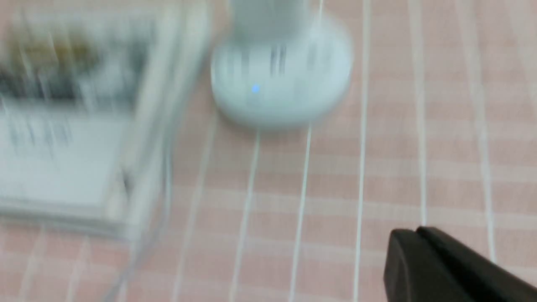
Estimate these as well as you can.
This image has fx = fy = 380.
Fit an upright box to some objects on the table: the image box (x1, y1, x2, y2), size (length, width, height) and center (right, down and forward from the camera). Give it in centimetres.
- white round monitor stand: [211, 14, 353, 131]; [12.7, 9.5, 2.8]; [1.4, -6.7, 34.9] cm

